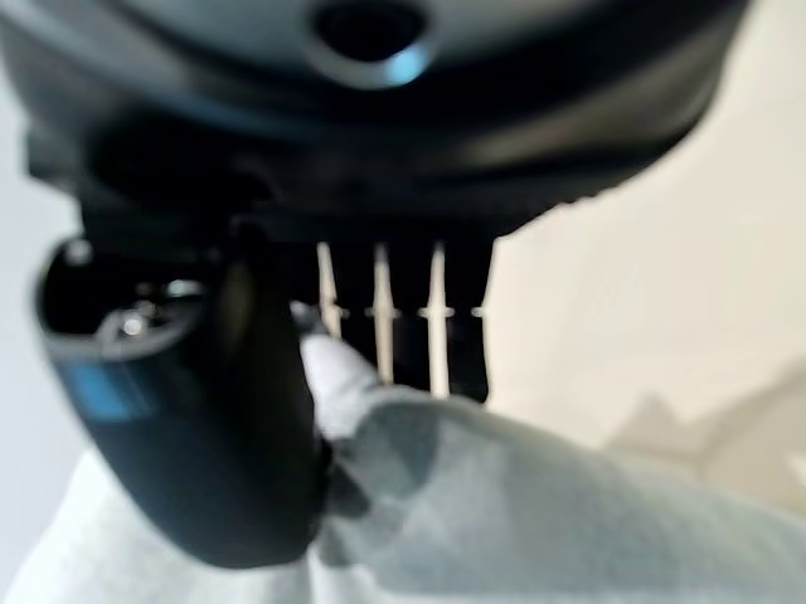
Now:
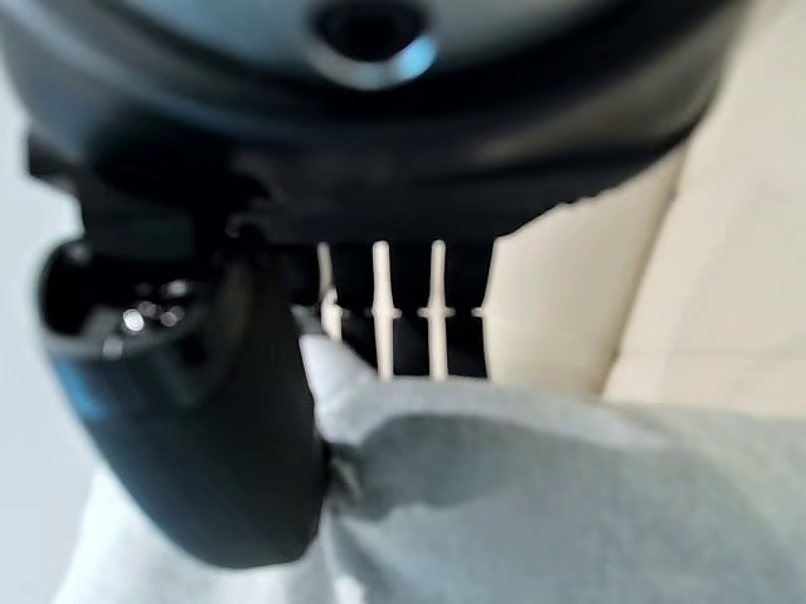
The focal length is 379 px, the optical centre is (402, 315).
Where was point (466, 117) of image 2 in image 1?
on the gripper
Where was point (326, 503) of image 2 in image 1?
moved
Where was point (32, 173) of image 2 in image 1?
on the gripper
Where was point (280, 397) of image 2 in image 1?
on the gripper
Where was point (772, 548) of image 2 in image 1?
out of view
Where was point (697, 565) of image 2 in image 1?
out of view
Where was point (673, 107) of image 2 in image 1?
on the gripper
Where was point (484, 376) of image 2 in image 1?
on the gripper
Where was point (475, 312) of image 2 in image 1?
on the gripper
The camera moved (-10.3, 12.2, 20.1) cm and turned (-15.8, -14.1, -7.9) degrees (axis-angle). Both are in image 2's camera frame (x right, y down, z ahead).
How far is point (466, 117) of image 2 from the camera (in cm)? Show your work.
Same point in image 1: it moves with the camera, so can't triangulate
Estimated depth ≈ 4.9 cm
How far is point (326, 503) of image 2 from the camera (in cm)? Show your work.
Same point in image 1: it moved, so can't triangulate
Estimated depth ≈ 8.1 cm
